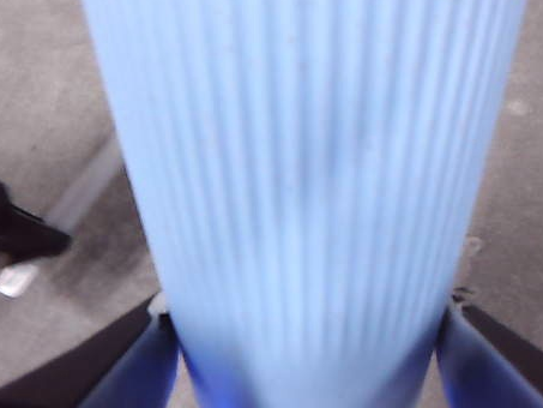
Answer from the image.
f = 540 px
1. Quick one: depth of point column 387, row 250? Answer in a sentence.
The depth of point column 387, row 250 is 80mm.
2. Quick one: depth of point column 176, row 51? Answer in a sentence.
The depth of point column 176, row 51 is 65mm.
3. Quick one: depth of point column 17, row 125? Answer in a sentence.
The depth of point column 17, row 125 is 492mm.
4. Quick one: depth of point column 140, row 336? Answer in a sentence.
The depth of point column 140, row 336 is 102mm.
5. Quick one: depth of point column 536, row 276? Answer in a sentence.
The depth of point column 536, row 276 is 358mm.
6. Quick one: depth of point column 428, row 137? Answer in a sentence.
The depth of point column 428, row 137 is 70mm.
